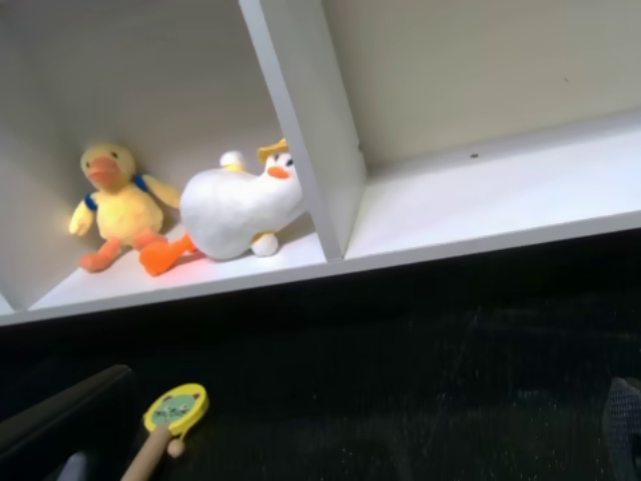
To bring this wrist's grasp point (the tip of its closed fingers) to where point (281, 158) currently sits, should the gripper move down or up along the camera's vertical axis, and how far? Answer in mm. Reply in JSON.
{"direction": "up", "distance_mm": 96}

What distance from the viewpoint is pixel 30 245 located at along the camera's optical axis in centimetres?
43.6

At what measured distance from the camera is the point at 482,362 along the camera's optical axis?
30.7 centimetres

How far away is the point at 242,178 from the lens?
14.08 inches

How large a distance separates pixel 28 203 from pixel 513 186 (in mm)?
449

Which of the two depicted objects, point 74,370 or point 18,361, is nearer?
point 74,370

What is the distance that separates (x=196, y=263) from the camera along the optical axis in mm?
391

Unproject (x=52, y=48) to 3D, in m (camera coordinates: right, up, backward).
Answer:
(-0.266, 0.191, -0.452)

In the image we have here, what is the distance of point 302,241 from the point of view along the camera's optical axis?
0.367m

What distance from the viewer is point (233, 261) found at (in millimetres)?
375

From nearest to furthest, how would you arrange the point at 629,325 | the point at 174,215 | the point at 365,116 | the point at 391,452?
the point at 391,452, the point at 629,325, the point at 365,116, the point at 174,215

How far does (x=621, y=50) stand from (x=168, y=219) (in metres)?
0.485

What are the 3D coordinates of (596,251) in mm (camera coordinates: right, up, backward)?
(244, -10, -370)

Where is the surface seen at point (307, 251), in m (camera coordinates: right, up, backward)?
(-0.009, -0.009, -0.348)

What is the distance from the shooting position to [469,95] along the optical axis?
42.9 cm

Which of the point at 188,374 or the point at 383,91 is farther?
the point at 383,91

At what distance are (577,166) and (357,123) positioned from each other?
0.216 meters

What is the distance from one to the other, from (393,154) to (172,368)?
310 mm

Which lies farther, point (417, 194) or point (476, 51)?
point (476, 51)

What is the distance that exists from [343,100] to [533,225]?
22.1 cm

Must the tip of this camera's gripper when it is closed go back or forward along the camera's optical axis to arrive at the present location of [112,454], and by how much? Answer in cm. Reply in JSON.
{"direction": "back", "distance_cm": 2.1}

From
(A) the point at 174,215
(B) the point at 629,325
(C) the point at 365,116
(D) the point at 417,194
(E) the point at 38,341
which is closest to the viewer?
(B) the point at 629,325

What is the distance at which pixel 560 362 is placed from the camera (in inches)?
11.18

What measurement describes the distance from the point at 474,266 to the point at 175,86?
1.134ft

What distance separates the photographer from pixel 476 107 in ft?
1.422

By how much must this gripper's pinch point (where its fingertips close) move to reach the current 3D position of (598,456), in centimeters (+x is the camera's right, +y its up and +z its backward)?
(14.4, -8.5, -12.5)

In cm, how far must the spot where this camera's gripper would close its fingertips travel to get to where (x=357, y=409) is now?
22.6
